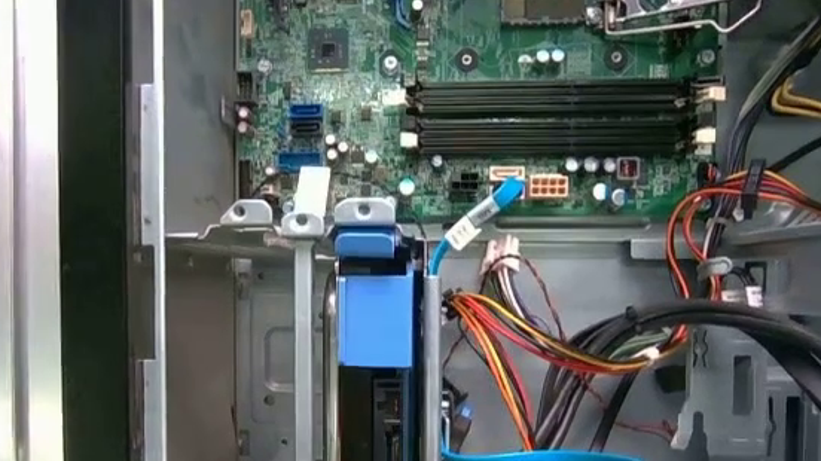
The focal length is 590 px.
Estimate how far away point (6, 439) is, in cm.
35.0
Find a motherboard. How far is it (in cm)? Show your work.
Position in the image: (436, 70)
Opposite edges: (238, 80), (716, 80)
Span in the image = 716 - 238 = 478 px
Physical span ≈ 23.9 cm
Distance from the camera = focal length · physical span / span in the image = 590 · 23.9 / 478 = 29.5 cm
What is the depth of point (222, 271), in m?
0.304
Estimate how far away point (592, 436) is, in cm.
31.6
